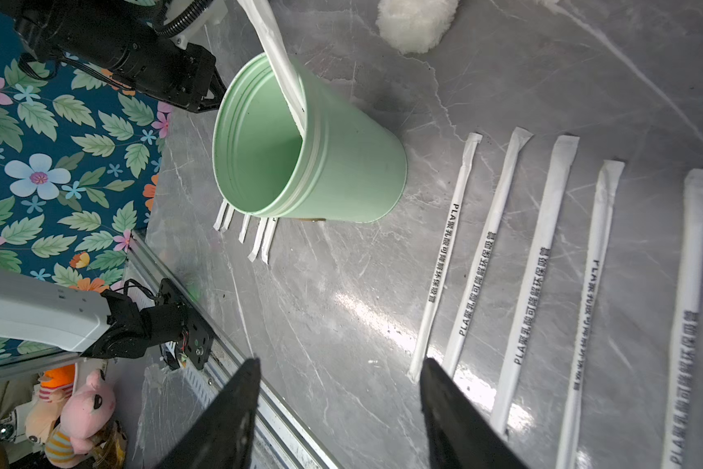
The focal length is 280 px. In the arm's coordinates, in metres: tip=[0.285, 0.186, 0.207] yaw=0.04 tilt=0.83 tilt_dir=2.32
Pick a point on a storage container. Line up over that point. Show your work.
Storage container: pixel (320, 165)
Where the gripper would land: (457, 300)
Offset right in the image ≈ -0.048 m
Offset up in the image ≈ 0.093 m
Image right, in the arm's axes = (cos(yaw), sin(yaw)) = (cos(0.04), sin(0.04)) = (0.999, 0.040)
Image up, in the arm's axes = (-sin(yaw), cos(yaw)) = (-0.040, 0.999)
Move = offset right * image right + offset up * image up = -0.048 * (0.999, 0.040) + 0.093 * (-0.040, 0.999) = (-0.052, 0.091) m
Target = tip + move = (0.285, 0.186) + (-0.052, 0.091) = (0.233, 0.277) m
Distance to move = sqrt((-0.052)^2 + 0.091^2) = 0.105 m
Lined up to begin with (within 0.02 m)? 0.105 >= 0.02, so no
